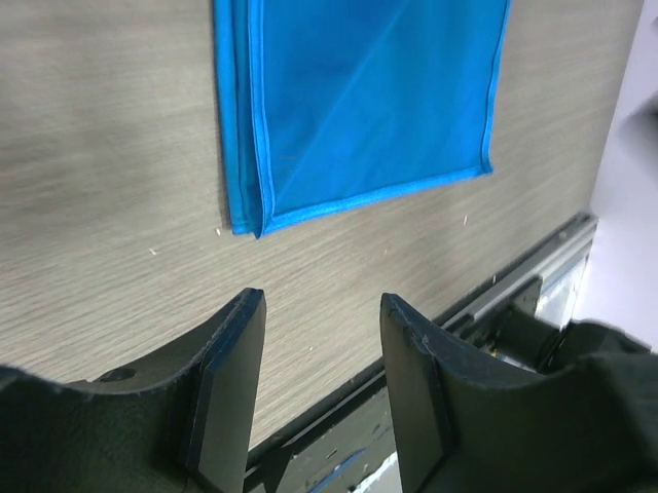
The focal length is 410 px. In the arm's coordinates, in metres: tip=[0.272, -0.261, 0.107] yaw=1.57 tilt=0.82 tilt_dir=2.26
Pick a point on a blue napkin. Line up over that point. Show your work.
Blue napkin: pixel (357, 102)
Spot straight below the gripper: (213, 233)
Error right in the image ≈ 0.098 m
Error up in the image ≈ 0.063 m
Image right, in the arm's axes = (cos(yaw), sin(yaw)) = (cos(1.57), sin(1.57)) = (0.001, 1.000)
Image up, in the arm's axes = (-sin(yaw), cos(yaw)) = (-1.000, 0.001)
Move = error right × image right + error up × image up = 0.098 × (0.001, 1.000) + 0.063 × (-1.000, 0.001) = (-0.063, 0.098) m
New position = tip + move = (0.272, -0.261) + (-0.063, 0.098) = (0.209, -0.163) m
Distance to move = √((-0.063)² + 0.098²) = 0.117 m
Lined up already (within 0.02 m)? 0.117 ≥ 0.02, so no
